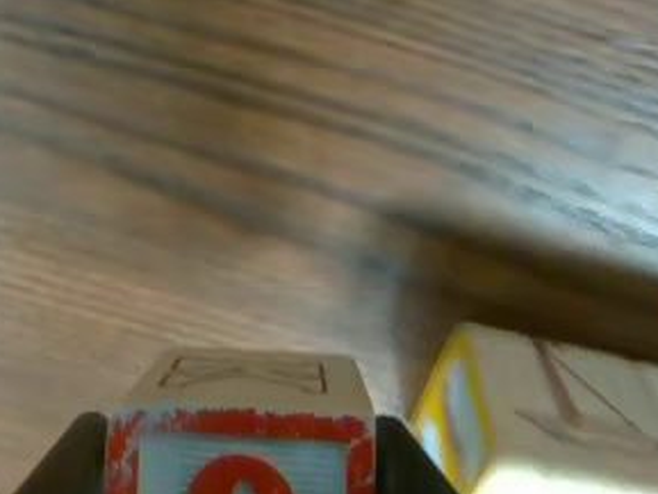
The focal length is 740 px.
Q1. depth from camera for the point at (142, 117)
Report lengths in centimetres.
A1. about 10.9cm

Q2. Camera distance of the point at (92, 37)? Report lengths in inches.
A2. about 4.0in

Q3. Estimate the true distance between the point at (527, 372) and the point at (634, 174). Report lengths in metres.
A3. about 0.034m

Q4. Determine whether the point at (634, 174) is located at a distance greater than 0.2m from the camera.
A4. no

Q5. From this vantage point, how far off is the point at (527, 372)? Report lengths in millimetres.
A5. about 122mm

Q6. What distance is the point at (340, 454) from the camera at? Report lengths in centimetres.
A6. about 7.9cm

